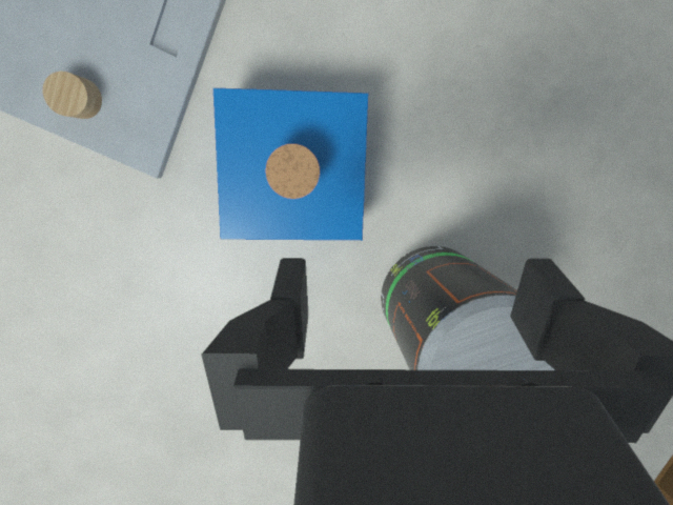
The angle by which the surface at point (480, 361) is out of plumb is 90°.
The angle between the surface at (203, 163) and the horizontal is 0°.
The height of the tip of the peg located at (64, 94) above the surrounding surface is 1.6 centimetres.
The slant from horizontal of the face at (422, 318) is 90°.
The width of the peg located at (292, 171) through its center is 2.6 centimetres.
